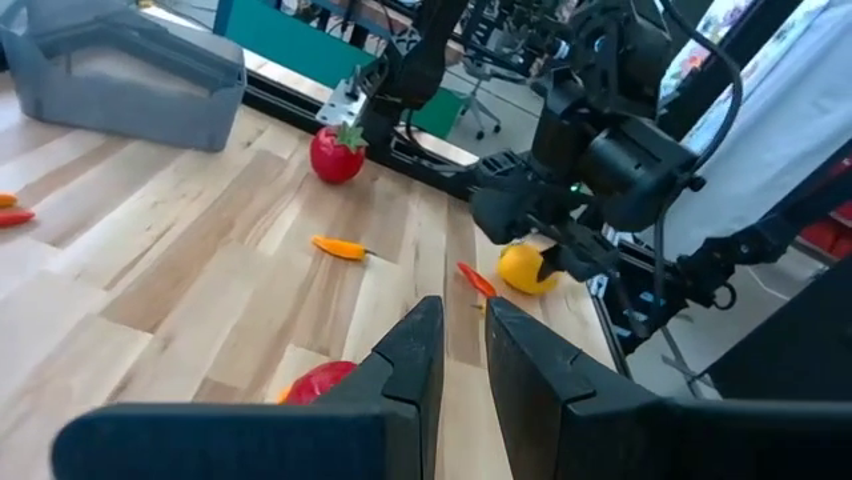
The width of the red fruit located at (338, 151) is 6.4 cm.
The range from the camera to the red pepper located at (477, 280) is 49.9 cm.
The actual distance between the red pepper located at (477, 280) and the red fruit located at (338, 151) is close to 22.0 cm.
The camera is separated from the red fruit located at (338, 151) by 50.4 cm.
